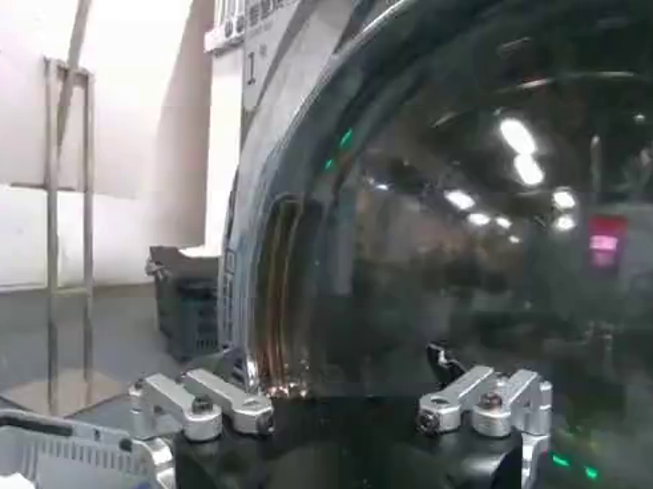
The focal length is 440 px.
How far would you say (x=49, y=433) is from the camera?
729 millimetres

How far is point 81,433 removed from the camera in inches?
28.36

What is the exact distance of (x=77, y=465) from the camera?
2.347ft

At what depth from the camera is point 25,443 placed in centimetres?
73.3

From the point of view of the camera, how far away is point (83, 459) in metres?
0.716

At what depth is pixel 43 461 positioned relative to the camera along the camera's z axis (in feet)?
2.377
